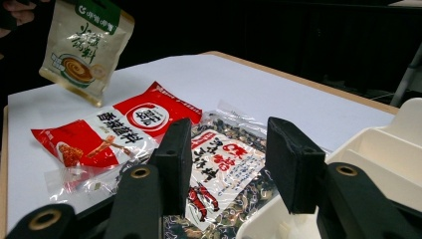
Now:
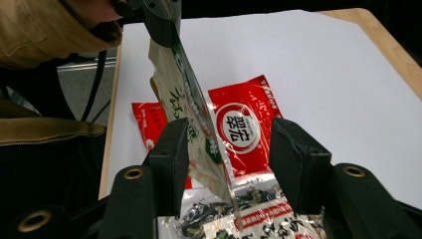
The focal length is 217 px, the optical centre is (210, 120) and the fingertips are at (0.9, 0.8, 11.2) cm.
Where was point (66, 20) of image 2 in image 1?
out of view
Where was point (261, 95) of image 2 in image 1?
[160, 94]
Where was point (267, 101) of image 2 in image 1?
[166, 96]
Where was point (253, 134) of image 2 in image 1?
[163, 115]
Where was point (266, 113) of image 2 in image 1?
[168, 102]
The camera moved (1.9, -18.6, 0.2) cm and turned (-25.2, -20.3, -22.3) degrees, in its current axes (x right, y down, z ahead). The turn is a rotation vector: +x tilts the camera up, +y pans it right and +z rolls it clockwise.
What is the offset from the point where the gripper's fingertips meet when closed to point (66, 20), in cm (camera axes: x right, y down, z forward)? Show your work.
In image 1: out of view, so can't triangulate
Depth by eye ~ 23.0 cm
Right of the camera ~ -15.5 cm
Down from the camera ~ -10.7 cm
From the fingertips = (right, down, depth) - fingertips = (-15.5, -10.7, 23.0) - (0.9, 0.8, 11.2) = (-16.4, -11.5, 11.8) cm
Between the fingers? no
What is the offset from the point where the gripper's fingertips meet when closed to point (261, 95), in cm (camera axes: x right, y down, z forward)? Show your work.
In image 1: (160, 94)
Lens distortion: small
Corrected for the turn = (160, 94) rotated by (25.2, 20.3, 22.3) degrees = (273, -18)
Parallax in y = -18 - 95 = -113 px
Pixels from centre = -18 - 120 = -138 px
Depth = (focal length * move down - pixels from centre * move ahead) / parallax = (217 * (-18.6) - (-138) * 0.2) / (-113) = (-4036.2 - (-27.6)) / (-113) = -4008.6 / (-113) = 35.5 cm
Right of the camera = (x - centre x) * depth / focal length = (261 - 210) * 35.5 / 217 = 8.3 cm
Down from the camera = (y - centre y) * depth / focal length = (95 - 120) * 35.5 / 217 = -4.1 cm
From the fingertips = (right, down, depth) - fingertips = (8.3, -4.1, 35.5) - (0.9, 0.8, 11.2) = (7.4, -4.9, 24.3) cm
Between the fingers? no
